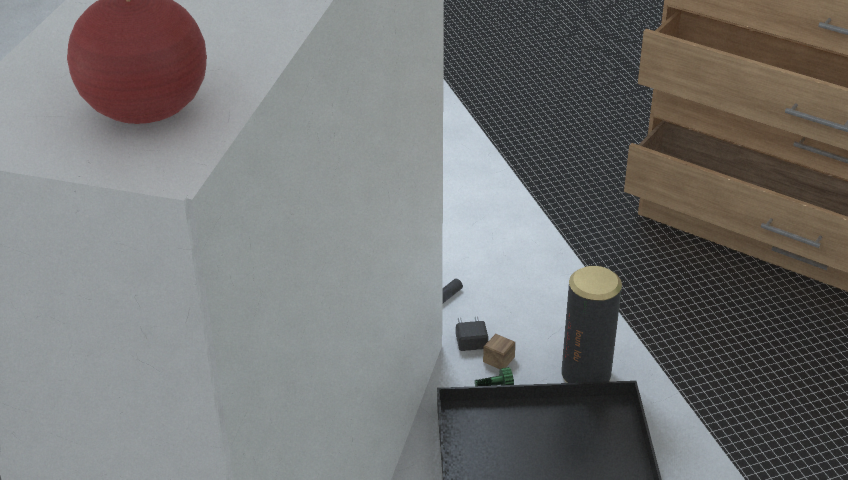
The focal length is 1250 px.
Question: Does the camera see the charger at x=471, y=334 from a shorter distance than the point at x=699, y=241? Yes or no?
Answer: Yes.

Question: What depth does the camera see the block at x=499, y=351 at?
Answer: Approximately 1.34 m.

Question: Given 3 m, is the can at x=591, y=325 nearer the camera than that? Yes or no?
Answer: Yes.

